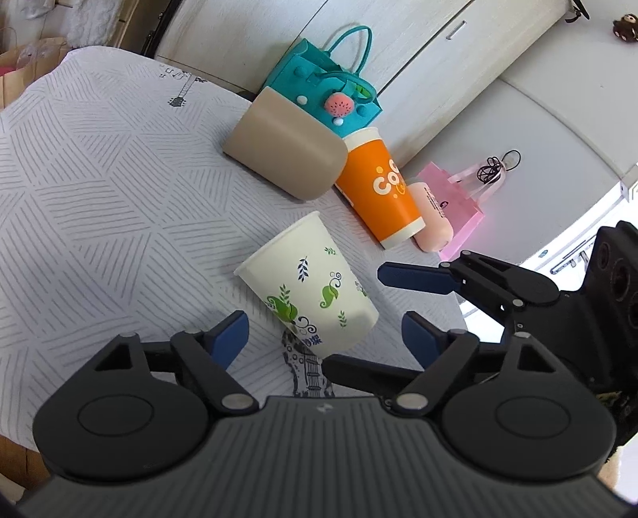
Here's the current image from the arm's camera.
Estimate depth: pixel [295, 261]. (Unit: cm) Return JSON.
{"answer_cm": 15.9}
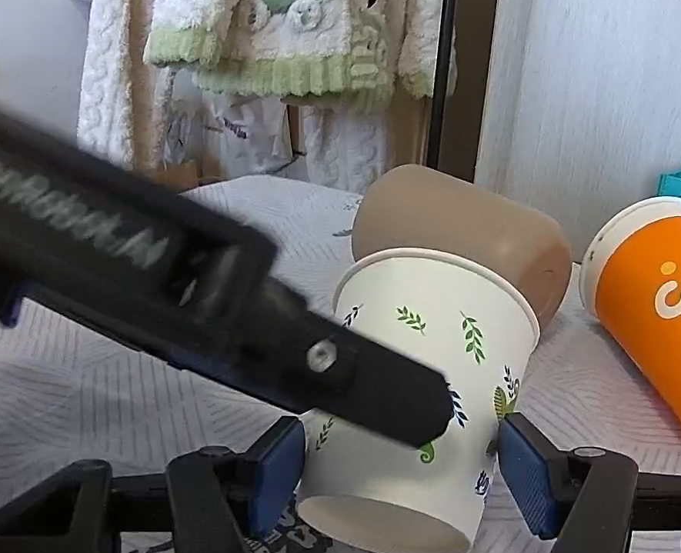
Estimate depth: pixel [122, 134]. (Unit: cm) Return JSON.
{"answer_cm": 89.8}
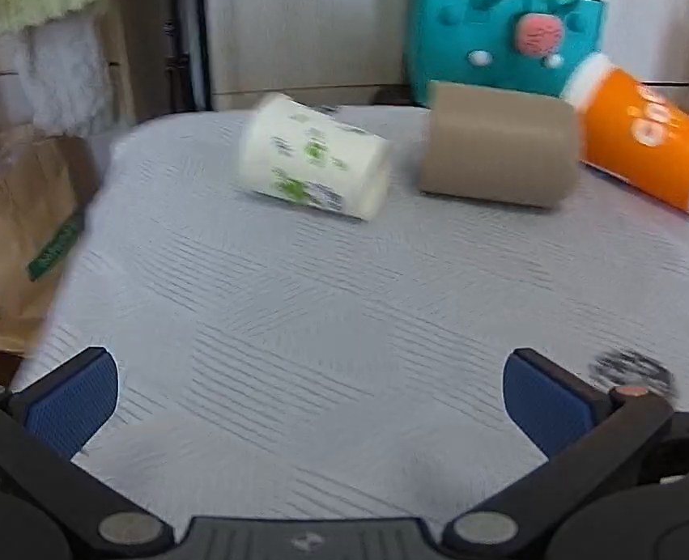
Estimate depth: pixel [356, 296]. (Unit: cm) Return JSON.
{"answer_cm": 32.9}
